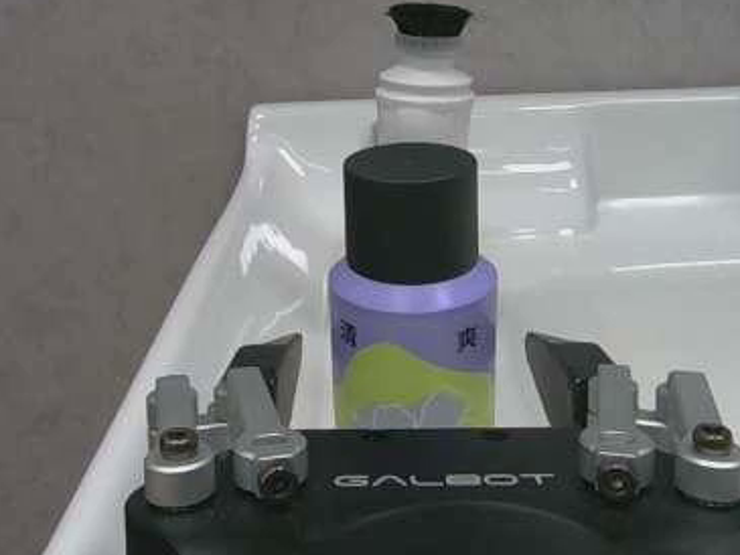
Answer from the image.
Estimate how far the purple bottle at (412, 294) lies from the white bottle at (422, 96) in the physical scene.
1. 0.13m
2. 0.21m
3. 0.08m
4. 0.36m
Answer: 1. 0.13m
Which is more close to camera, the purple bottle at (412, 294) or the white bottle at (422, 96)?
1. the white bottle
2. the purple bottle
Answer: 2. the purple bottle
